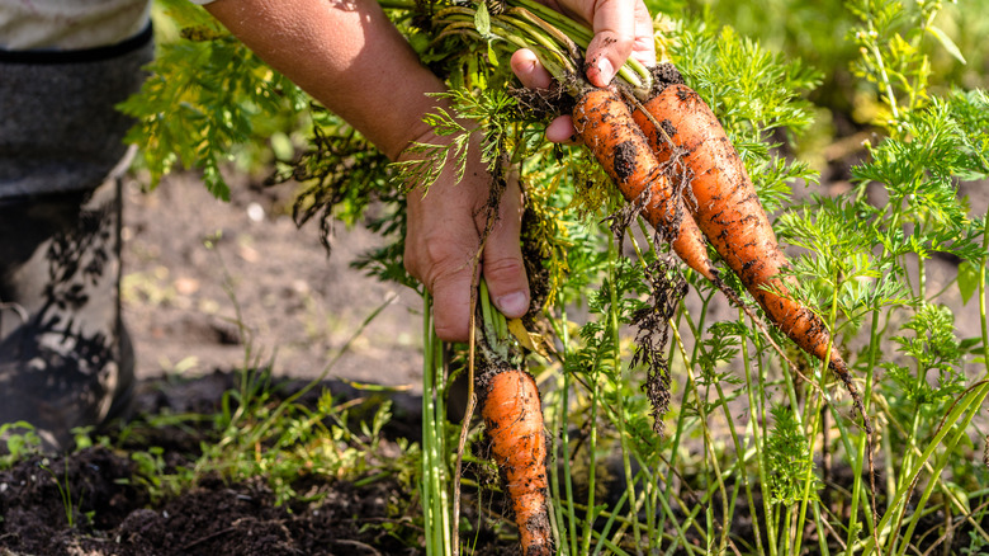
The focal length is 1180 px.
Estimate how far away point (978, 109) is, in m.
0.579
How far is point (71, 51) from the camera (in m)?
0.749
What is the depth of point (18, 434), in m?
0.765
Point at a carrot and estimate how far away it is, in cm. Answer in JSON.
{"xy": [734, 216], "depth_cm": 58.7}
